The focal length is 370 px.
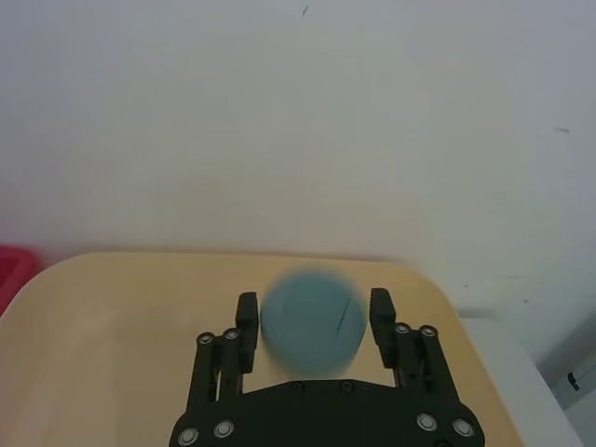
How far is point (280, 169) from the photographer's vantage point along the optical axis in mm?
291

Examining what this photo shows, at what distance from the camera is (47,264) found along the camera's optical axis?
13.21 inches

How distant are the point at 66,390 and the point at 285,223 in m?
0.224

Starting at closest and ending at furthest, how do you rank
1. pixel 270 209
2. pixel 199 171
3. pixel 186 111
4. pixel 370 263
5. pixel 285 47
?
pixel 285 47
pixel 186 111
pixel 199 171
pixel 270 209
pixel 370 263

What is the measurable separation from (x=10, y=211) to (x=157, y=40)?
19.7 centimetres

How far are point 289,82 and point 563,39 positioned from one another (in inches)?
6.94

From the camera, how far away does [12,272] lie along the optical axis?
291 mm

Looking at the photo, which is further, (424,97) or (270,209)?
(270,209)

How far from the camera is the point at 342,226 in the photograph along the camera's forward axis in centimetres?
33.3

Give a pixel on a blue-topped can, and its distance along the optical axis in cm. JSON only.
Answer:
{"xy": [310, 319], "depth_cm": 15.5}

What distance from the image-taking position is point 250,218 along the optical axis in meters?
0.321

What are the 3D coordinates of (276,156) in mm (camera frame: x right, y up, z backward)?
(-18, 51, -283)

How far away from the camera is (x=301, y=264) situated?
34.1 cm

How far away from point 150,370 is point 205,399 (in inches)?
9.25

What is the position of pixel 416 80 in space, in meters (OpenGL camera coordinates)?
(0.080, 0.098, -0.248)

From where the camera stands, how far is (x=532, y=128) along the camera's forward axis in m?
0.272

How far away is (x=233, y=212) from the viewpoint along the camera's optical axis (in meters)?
0.315

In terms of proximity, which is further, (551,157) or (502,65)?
(551,157)
